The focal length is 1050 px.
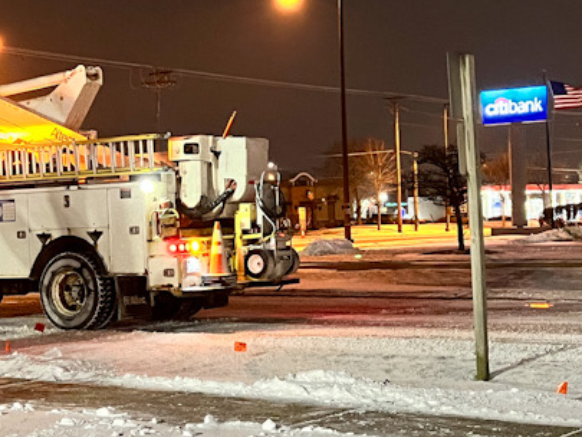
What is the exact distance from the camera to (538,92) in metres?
48.6

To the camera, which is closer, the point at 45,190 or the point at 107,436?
the point at 107,436

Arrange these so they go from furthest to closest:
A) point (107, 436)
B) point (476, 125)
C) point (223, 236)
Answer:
point (223, 236) > point (476, 125) > point (107, 436)

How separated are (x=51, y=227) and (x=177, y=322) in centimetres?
245

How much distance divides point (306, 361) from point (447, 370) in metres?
1.58

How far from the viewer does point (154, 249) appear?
48.6ft

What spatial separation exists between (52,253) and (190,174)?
247 centimetres

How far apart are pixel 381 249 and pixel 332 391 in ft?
98.6

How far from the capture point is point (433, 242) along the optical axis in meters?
46.2

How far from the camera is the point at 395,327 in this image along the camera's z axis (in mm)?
14737

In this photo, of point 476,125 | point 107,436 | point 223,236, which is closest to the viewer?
point 107,436

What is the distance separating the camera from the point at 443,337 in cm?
1313

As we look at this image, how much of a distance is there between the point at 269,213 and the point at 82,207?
108 inches

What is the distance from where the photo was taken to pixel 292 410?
346 inches

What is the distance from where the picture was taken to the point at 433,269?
25.2 m

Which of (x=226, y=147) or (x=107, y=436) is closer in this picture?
(x=107, y=436)

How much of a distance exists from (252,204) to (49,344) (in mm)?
3688

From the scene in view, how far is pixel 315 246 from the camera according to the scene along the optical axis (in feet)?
116

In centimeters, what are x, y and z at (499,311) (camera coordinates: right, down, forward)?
(334, 149, 1697)

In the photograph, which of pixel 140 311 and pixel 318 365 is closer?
pixel 318 365

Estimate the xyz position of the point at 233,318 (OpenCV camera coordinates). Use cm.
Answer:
(-92, 160, 1676)

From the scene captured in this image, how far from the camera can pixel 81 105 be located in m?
17.2

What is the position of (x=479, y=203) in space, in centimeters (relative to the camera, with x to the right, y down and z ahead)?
(174, -14, 980)
